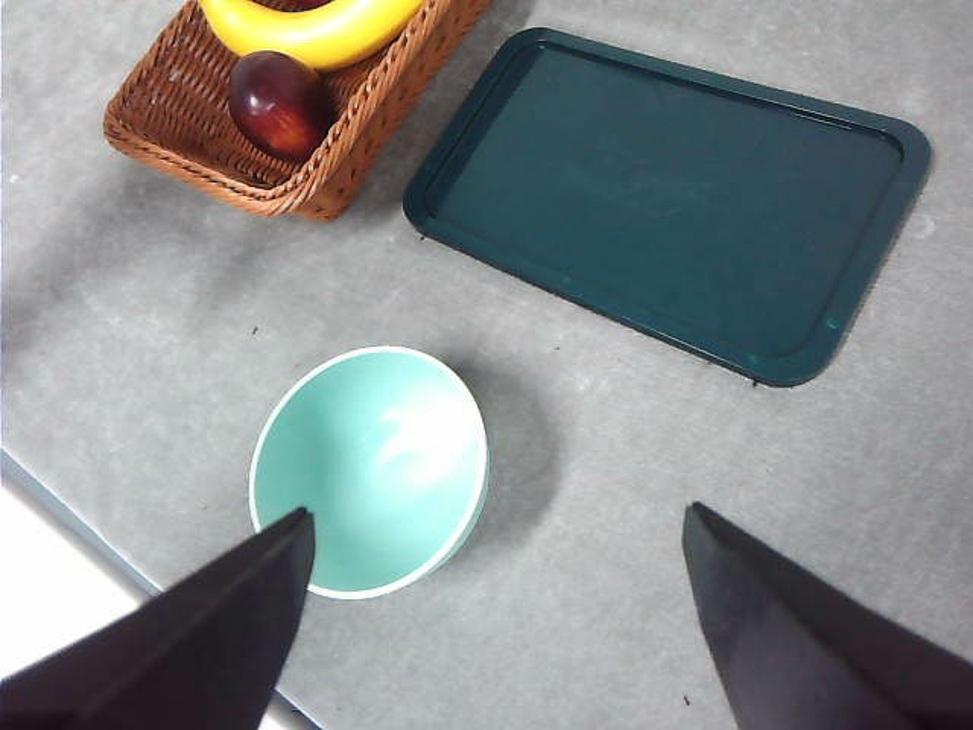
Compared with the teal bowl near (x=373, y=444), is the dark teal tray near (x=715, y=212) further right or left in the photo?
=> right
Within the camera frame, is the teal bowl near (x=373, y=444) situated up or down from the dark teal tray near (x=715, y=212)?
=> down
